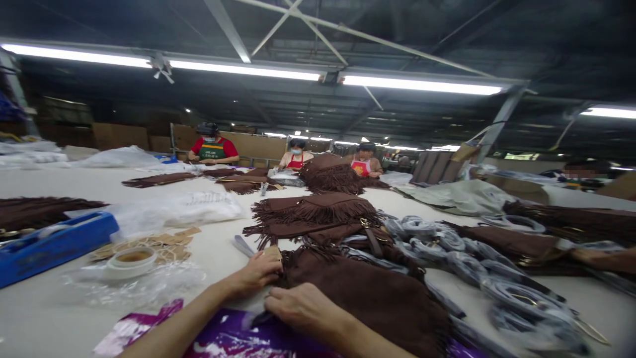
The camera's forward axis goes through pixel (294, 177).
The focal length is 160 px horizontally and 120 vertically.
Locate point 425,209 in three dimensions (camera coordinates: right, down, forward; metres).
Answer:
(0.783, 0.252, 0.936)

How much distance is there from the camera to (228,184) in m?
1.064

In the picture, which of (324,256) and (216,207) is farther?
(216,207)

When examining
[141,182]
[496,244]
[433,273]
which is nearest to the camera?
[433,273]

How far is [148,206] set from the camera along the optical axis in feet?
1.806

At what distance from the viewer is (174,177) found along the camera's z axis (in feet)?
3.443

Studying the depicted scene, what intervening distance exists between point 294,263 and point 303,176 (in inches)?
35.42

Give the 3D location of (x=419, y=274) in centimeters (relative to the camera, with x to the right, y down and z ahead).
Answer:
(30.9, 32.2, 39.0)

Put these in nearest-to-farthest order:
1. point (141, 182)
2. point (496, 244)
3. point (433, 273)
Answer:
1. point (433, 273)
2. point (496, 244)
3. point (141, 182)

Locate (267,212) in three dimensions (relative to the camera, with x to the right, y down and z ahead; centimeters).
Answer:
(-12.3, 20.1, 68.2)

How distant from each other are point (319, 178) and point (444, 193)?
0.912 meters

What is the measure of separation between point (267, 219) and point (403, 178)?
1.526m

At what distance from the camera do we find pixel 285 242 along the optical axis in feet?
1.691

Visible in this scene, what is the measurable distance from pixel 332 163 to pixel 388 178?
0.747 metres

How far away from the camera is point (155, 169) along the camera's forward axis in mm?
1296

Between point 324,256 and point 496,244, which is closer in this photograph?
point 324,256

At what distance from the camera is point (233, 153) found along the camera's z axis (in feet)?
6.667

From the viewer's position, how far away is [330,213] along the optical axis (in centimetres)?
61.5

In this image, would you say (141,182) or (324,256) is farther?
(141,182)

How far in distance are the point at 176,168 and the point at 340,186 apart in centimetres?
139.0

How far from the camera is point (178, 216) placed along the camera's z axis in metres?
0.536

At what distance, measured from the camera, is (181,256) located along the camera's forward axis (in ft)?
1.338

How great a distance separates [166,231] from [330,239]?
1.744 ft
